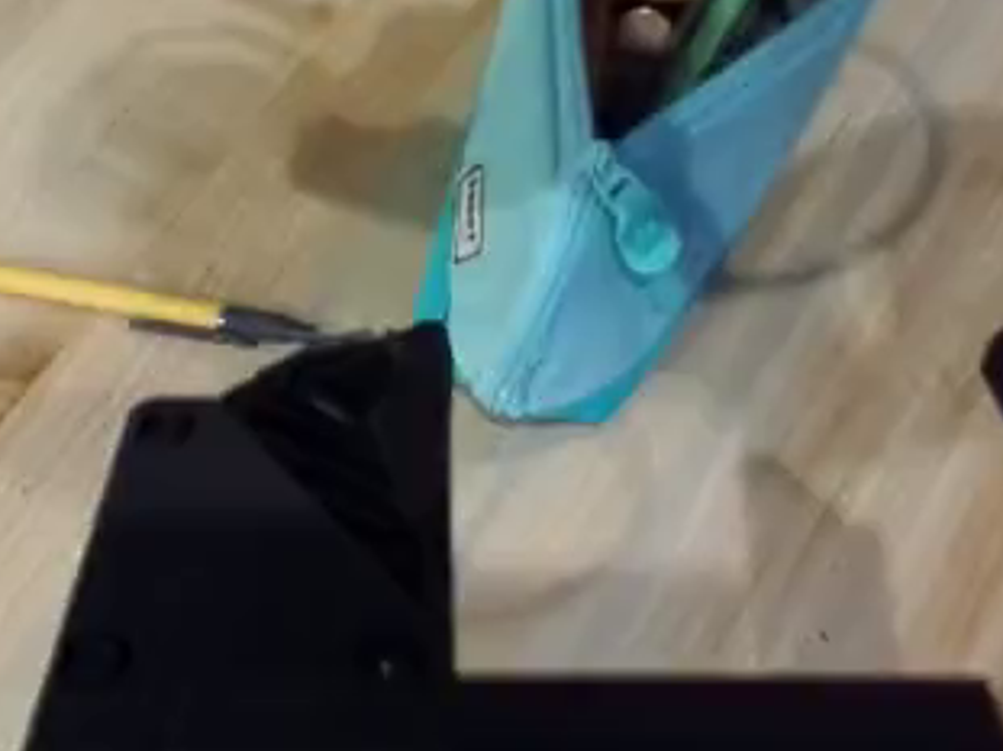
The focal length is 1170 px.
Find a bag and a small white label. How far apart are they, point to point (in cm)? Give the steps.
Bag: pixel (588, 224), depth ≈ 32.9 cm
Small white label: pixel (469, 233), depth ≈ 38.5 cm
Offset in the image plane ≈ 3.3 cm
Depth offset = 38.5 − 32.9 = 5.6 cm
Distance = √(offset in the image plane² + depth offset²) = √(3.3² + 5.6²) = 6.5 cm
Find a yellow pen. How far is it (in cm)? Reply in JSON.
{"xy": [166, 314], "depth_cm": 40.6}
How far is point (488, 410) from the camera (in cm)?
37.3
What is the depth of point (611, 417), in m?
0.408
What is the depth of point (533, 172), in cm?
35.0
